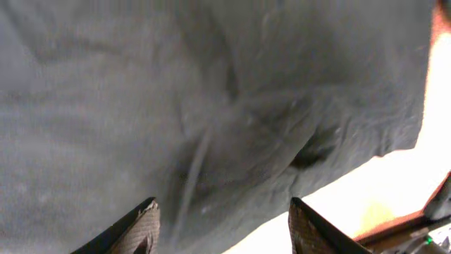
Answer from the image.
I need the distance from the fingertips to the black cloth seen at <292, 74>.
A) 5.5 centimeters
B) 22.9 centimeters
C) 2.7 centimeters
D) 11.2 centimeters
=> D
